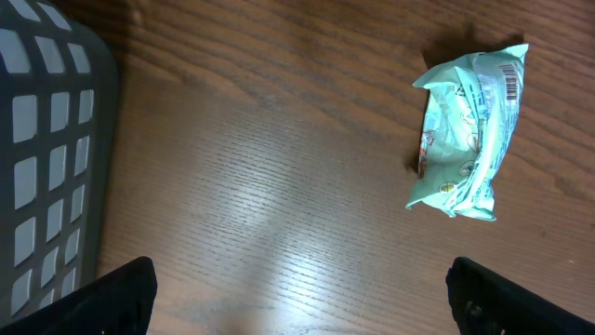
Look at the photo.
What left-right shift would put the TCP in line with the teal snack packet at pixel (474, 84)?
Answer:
right 10.7 cm
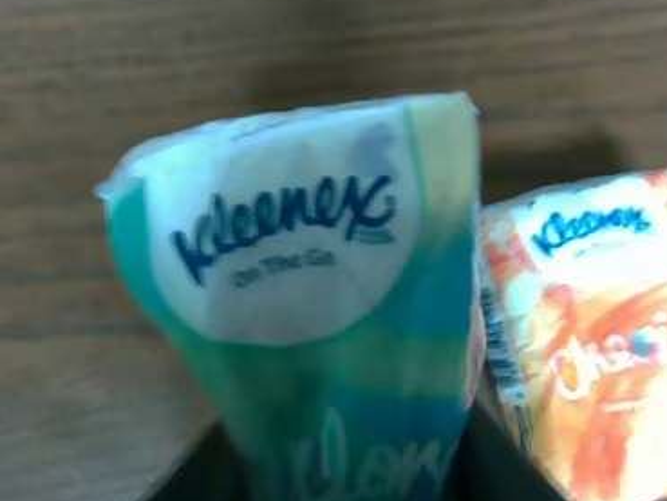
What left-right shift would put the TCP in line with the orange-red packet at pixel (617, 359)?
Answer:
right 6.1 cm
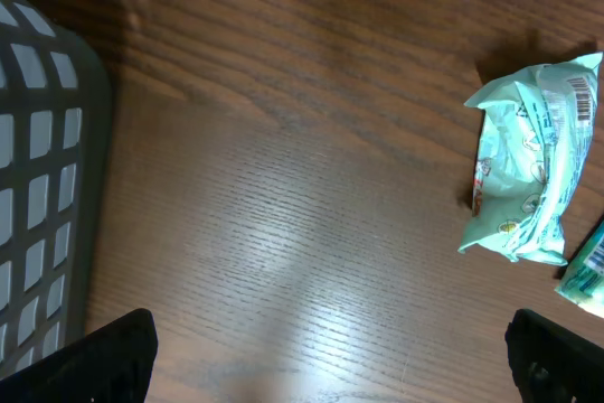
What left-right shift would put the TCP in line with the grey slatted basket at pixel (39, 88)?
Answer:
left 12.8 cm
